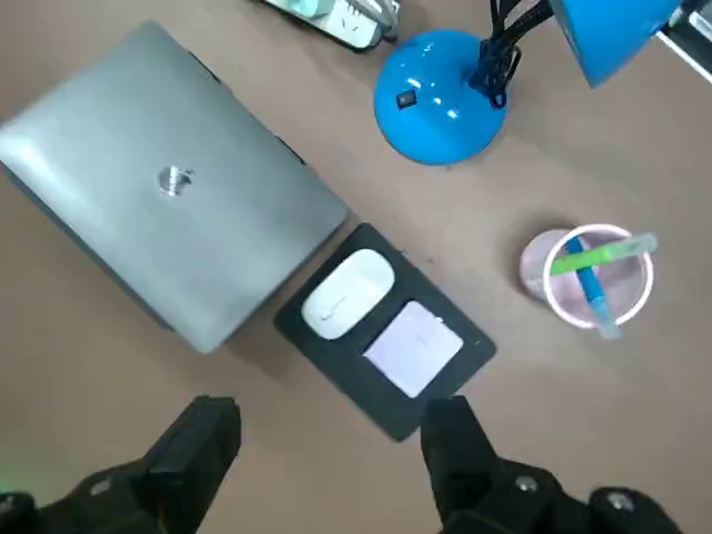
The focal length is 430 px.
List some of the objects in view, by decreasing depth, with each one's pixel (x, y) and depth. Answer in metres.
- black mouse pad: [343, 361], 0.497 m
- white sticky note pad: [414, 348], 0.480 m
- white computer mouse: [362, 279], 0.461 m
- blue desk lamp: [441, 98], 0.453 m
- white power strip: [344, 22], 0.445 m
- silver laptop: [197, 208], 0.439 m
- pink cup: [626, 284], 0.385 m
- blue marker: [595, 296], 0.373 m
- green marker: [646, 243], 0.346 m

